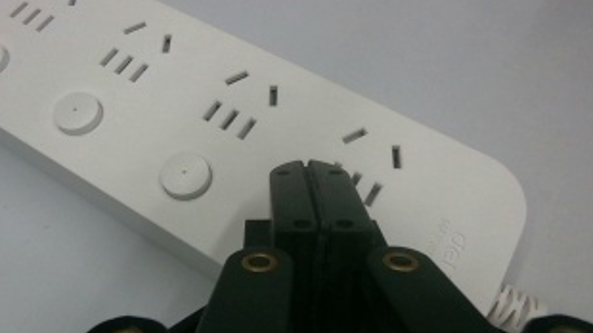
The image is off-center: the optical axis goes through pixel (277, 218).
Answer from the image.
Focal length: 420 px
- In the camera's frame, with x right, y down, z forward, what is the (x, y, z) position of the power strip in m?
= (-0.037, -0.033, 0.129)
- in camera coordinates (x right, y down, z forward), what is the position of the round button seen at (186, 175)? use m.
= (-0.026, -0.012, 0.119)
